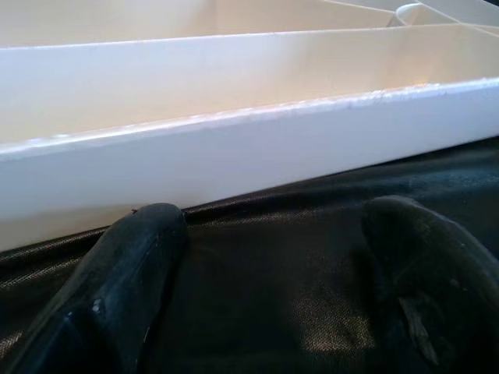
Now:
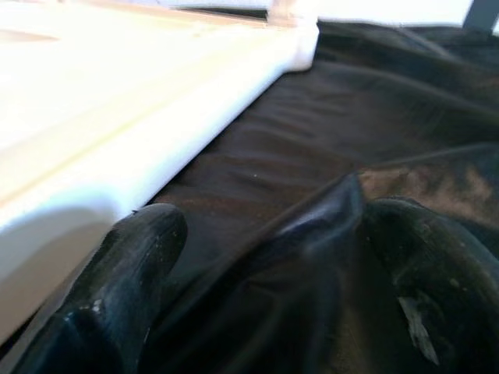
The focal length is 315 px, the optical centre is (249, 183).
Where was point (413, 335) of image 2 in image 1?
on the gripper
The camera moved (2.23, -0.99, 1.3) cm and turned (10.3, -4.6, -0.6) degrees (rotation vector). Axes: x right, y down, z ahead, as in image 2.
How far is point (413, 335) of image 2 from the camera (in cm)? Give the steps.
Match in image 1: it moves with the camera, so can't triangulate
Estimated depth ≈ 7.9 cm
